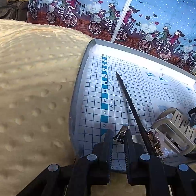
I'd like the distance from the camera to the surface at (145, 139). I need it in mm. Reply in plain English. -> I'd estimate 124 millimeters.
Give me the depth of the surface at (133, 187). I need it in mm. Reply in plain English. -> That's 100 millimeters.
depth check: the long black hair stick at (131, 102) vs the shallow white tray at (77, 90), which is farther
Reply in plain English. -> Probably the long black hair stick.
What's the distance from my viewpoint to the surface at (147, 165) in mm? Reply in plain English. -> Roughly 64 millimeters from the viewpoint.
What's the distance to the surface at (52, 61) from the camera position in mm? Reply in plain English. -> Close to 191 millimeters.
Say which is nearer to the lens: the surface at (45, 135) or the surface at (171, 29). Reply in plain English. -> the surface at (45, 135)
